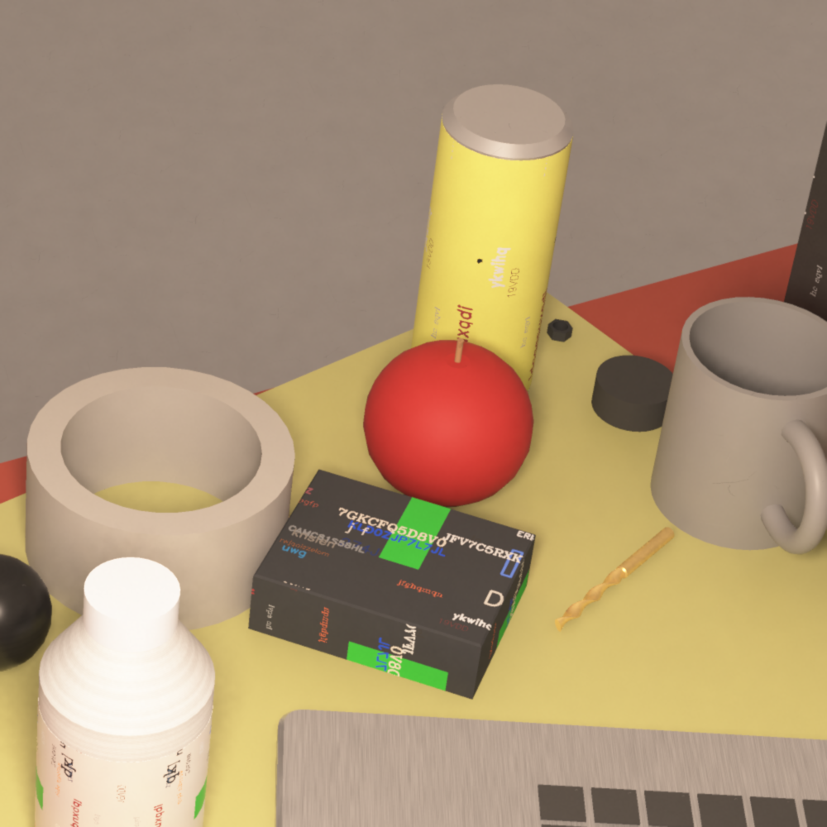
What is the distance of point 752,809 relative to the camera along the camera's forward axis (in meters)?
0.927

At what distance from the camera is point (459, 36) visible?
3125 millimetres

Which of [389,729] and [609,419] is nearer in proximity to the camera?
[389,729]

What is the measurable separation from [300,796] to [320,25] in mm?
2282

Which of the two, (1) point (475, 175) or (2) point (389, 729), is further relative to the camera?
(1) point (475, 175)

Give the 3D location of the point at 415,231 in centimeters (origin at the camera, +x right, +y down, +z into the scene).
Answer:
(0.2, -19.4, 278.9)

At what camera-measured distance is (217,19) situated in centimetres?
309.6

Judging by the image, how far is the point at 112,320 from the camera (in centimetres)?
260.6

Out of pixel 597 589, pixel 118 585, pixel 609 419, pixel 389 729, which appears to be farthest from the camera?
pixel 609 419

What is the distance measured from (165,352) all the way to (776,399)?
160.8 cm

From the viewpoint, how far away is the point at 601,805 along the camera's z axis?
0.920 metres

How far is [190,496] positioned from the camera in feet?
3.439

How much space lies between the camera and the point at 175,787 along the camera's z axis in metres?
0.849

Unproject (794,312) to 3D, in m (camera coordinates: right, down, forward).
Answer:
(0.154, -0.041, 1.062)

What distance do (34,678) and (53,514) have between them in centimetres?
6.1

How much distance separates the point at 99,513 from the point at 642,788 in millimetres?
220

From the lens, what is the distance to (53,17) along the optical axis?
3058 millimetres
